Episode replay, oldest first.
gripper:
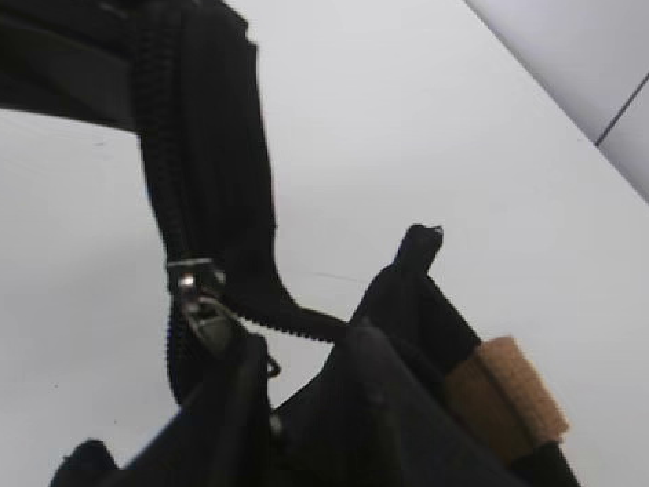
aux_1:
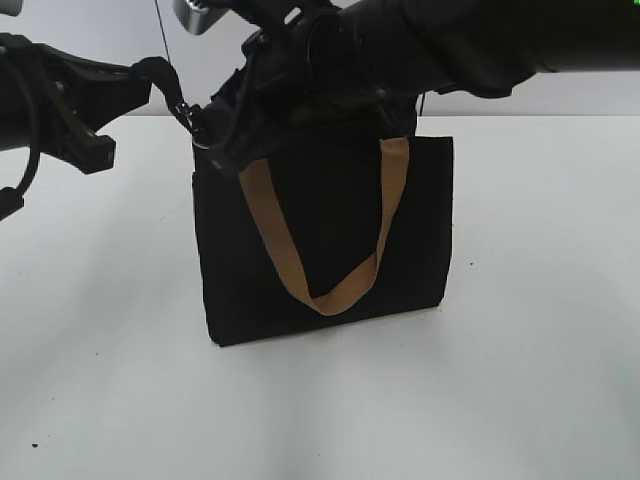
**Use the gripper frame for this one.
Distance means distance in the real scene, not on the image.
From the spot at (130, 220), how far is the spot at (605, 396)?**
Approximately 0.287 m.

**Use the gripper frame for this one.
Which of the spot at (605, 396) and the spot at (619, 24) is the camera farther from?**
The spot at (619, 24).

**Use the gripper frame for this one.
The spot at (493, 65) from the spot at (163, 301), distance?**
Approximately 0.310 m.

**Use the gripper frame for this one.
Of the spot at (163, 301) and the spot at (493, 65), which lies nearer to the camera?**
The spot at (163, 301).

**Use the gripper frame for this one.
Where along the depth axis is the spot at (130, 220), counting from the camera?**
Approximately 0.390 m.

